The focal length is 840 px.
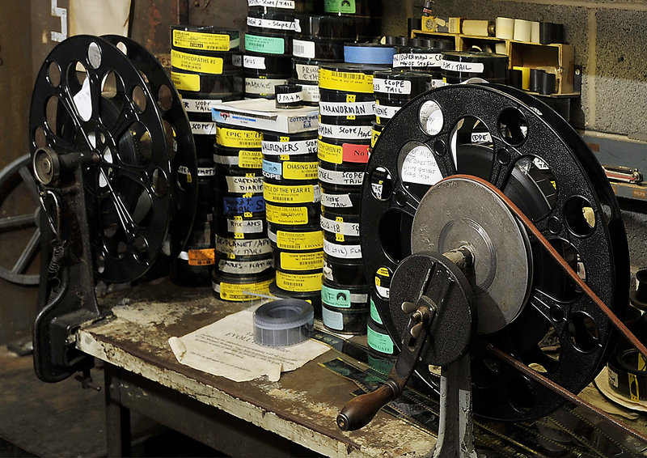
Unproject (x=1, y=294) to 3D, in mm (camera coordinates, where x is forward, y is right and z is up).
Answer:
(2891, -1107, -226)

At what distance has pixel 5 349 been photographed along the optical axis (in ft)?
9.57

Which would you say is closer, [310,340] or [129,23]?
[310,340]

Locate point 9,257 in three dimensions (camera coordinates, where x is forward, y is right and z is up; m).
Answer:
(2.88, -1.07, -0.10)

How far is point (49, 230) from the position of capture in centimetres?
193

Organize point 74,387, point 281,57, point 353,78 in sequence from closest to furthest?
1. point 353,78
2. point 281,57
3. point 74,387

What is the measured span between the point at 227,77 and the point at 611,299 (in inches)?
46.8

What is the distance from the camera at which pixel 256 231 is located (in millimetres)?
2045

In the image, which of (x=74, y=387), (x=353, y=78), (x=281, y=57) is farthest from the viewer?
(x=74, y=387)

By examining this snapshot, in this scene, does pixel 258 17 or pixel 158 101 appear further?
pixel 258 17

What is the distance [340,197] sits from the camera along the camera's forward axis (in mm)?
1803

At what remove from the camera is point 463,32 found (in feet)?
7.13

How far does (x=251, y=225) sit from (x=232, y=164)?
0.15 m

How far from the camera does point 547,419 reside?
1.52m

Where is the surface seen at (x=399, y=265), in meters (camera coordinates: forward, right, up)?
(1.26, 0.11, -0.06)

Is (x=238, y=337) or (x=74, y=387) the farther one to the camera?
(x=74, y=387)

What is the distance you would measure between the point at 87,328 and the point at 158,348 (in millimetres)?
212

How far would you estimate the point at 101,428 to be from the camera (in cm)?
252

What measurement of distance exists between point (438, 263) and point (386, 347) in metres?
0.56

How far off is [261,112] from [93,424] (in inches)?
46.8

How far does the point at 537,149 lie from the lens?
124cm

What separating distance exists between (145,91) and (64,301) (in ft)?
1.75

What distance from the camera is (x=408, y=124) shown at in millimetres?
1423
